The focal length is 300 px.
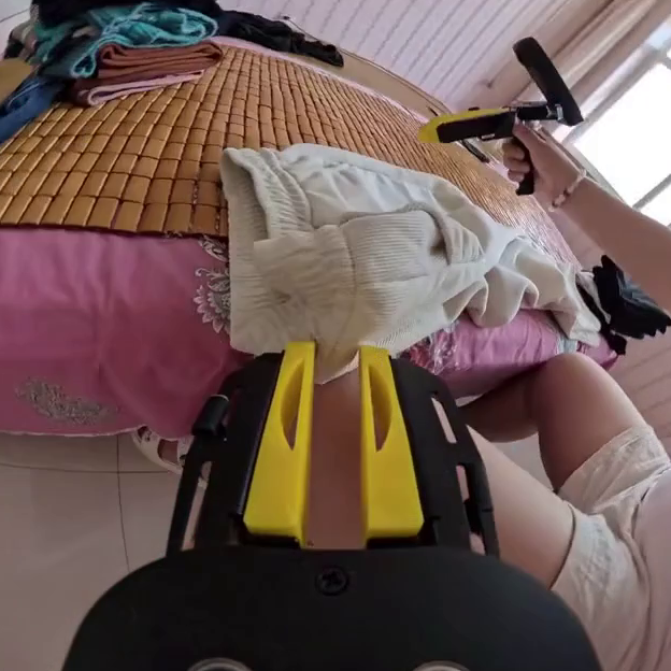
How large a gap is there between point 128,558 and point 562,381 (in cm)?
100.1

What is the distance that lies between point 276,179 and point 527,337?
0.539m

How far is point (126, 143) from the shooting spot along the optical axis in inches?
11.45

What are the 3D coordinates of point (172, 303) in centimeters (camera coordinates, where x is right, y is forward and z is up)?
(-14.2, 24.2, 2.8)

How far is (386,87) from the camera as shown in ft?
3.894

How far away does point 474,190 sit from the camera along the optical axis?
85.1 cm

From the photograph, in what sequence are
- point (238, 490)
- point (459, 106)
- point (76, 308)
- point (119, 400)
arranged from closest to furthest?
point (238, 490) < point (76, 308) < point (119, 400) < point (459, 106)

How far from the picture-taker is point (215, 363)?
26.9 cm

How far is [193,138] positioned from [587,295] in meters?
1.400

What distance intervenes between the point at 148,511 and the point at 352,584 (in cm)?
73.2

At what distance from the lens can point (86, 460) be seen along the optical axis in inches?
20.38

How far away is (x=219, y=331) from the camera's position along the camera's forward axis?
259 mm

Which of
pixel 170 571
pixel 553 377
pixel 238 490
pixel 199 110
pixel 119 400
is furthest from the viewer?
pixel 553 377

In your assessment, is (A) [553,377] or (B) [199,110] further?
(A) [553,377]

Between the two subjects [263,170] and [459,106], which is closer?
[263,170]

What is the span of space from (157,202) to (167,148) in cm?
11.5

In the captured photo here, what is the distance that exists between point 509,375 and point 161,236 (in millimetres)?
662

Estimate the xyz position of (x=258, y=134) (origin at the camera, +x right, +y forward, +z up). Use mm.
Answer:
(-123, 413, 317)

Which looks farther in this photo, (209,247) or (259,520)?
(209,247)

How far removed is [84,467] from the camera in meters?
0.508

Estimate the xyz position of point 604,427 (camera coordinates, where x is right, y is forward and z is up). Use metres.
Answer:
(0.463, 0.383, -0.156)

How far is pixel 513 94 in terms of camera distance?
182.0cm

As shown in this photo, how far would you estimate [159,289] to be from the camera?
0.785ft
